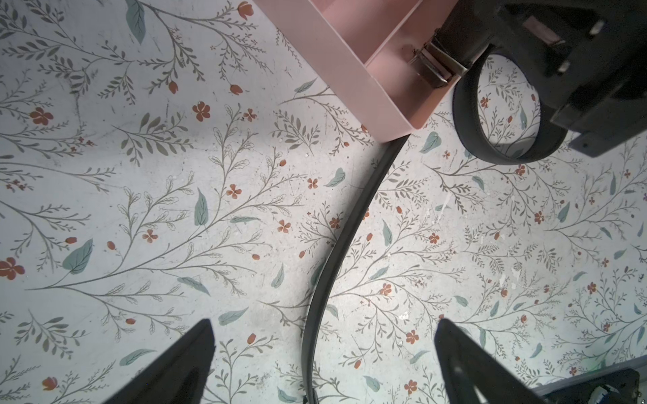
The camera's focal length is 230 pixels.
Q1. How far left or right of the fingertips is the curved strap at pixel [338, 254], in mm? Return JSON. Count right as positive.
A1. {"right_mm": 16}

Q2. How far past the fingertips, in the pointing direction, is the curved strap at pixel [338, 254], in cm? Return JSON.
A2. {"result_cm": 13.4}

